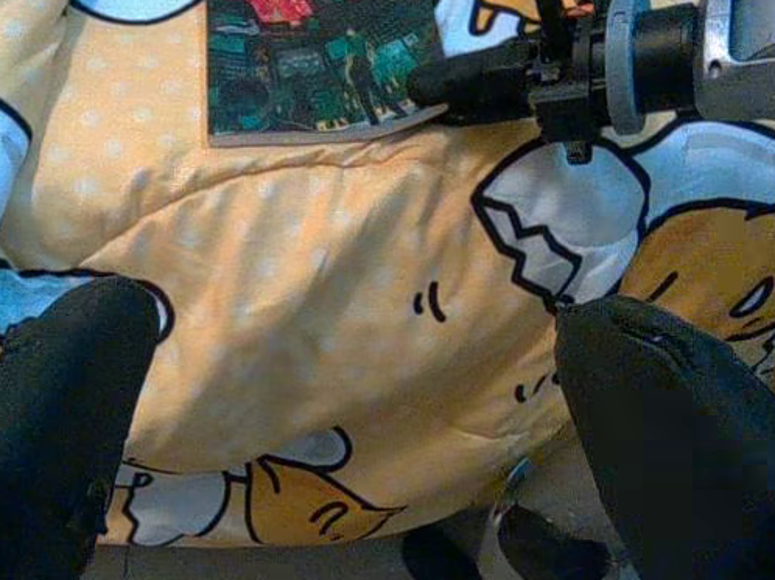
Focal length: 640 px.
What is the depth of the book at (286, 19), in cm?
39.6
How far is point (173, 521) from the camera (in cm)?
54.1
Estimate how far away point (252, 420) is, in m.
0.40
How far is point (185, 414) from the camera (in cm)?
35.9
